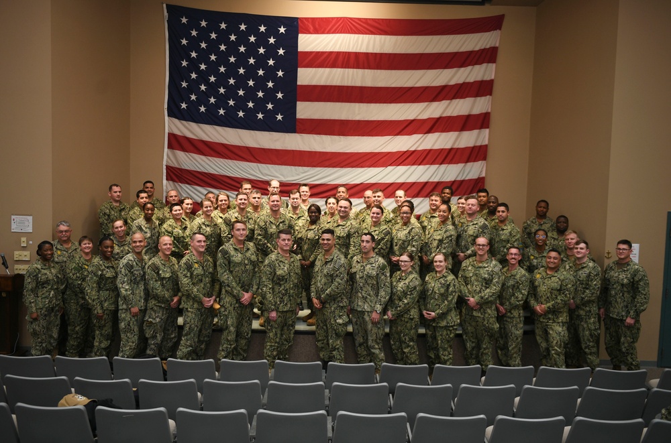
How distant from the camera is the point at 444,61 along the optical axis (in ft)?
31.3

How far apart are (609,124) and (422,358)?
4.12m

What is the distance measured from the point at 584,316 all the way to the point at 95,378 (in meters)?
5.61

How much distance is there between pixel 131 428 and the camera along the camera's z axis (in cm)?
337

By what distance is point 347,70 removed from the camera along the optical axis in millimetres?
9555

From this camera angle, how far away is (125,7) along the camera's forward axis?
9.41m

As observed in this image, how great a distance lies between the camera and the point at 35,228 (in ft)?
23.7

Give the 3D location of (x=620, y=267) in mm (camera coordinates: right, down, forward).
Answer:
(3664, 587, 6848)

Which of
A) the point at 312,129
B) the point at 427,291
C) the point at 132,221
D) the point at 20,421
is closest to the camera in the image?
the point at 20,421

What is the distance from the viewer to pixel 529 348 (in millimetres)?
7105

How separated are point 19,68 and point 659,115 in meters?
8.72

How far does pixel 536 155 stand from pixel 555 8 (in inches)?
98.6

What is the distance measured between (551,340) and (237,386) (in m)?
4.16

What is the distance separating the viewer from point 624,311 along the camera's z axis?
22.0 feet

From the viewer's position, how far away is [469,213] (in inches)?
283

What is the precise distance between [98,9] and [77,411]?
716cm

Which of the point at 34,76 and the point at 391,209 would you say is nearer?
the point at 34,76

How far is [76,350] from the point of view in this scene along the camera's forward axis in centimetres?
672

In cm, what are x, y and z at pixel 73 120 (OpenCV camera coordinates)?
(-383, -147, 779)

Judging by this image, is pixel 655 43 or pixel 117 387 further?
pixel 655 43

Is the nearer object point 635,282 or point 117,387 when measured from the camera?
point 117,387

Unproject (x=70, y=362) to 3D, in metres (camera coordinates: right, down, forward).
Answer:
(-2.33, 1.24, 4.68)

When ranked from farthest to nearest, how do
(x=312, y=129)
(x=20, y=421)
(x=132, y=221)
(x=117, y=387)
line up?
(x=312, y=129) > (x=132, y=221) > (x=117, y=387) > (x=20, y=421)
